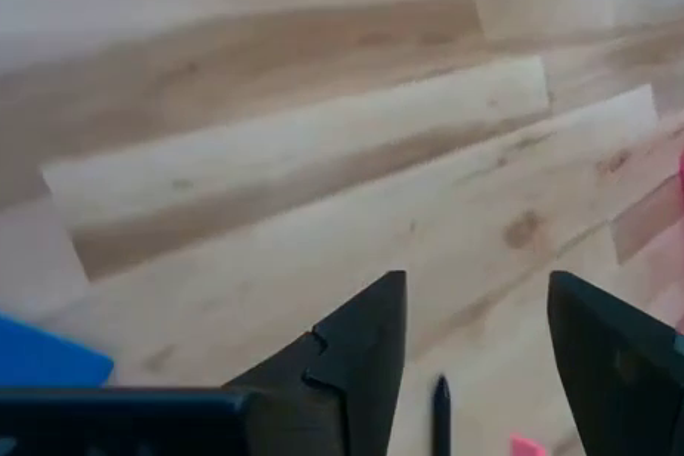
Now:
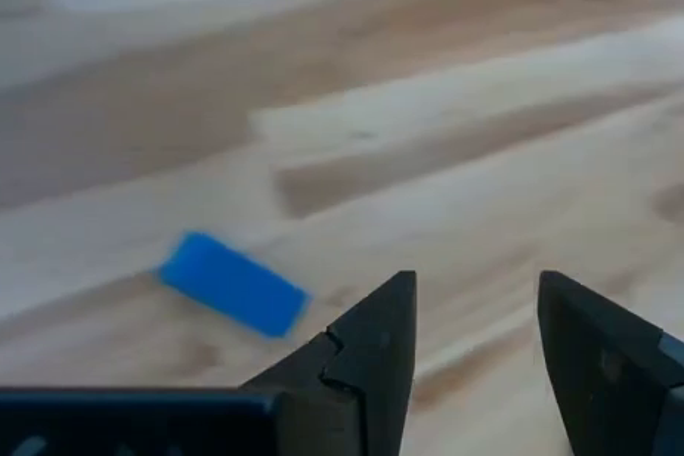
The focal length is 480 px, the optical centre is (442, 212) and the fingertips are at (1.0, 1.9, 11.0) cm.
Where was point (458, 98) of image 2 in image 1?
[293, 141]
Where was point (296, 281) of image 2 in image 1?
[98, 348]
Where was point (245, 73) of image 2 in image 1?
[34, 122]
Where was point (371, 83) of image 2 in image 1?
[192, 129]
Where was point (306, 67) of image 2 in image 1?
[110, 114]
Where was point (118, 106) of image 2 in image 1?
out of view
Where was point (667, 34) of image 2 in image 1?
[508, 74]
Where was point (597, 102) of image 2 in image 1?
[440, 140]
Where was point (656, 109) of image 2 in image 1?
[499, 144]
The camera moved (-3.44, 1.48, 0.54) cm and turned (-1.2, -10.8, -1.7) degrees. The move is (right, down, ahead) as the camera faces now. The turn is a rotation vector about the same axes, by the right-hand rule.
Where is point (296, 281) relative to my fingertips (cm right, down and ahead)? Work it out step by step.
Match in image 1: (98, 348)
Lens distortion: small
Corrected for the turn = (98, 348) rotated by (1.2, 10.8, 1.7) degrees = (218, 316)
Disparity in x = 218 - 296 = -78 px
Pixels from centre = 218 - 442 = -224 px
Depth = (focal length × move right - pixels from centre × move ahead) / disparity = (480 × (-3.44) - (-224) × 0.54) / (-78) = (-1651.2 - (-120.96)) / (-78) = -1530.24 / (-78) = 19.6 cm
Right of the camera = (x - centre x) × depth / focal length = (296 - 442) × 19.6 / 480 = -6.0 cm
Down from the camera = (y - centre y) × depth / focal length = (281 - 212) × 19.6 / 480 = 2.8 cm
Offset = (right, down, depth) - fingertips = (-6.0, 2.8, 19.6) - (1.0, 1.9, 11.0) = (-7.0, 0.9, 8.6) cm
Is that point where the fingertips would close? no
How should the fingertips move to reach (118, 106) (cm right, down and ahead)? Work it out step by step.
Match in image 1: out of view, so can't triangulate
Depth ≈ 16.6 cm
Right of the camera = (x - centre x) × depth / focal length = (118 - 442) × 16.6 / 480 = -11.2 cm
Down from the camera = (y - centre y) × depth / focal length = (106 - 212) × 16.6 / 480 = -3.7 cm
Offset = (right, down, depth) - fingertips = (-11.2, -3.7, 16.6) - (1.0, 1.9, 11.0) = (-12.2, -5.6, 5.6) cm
Is that point where the fingertips would close? no
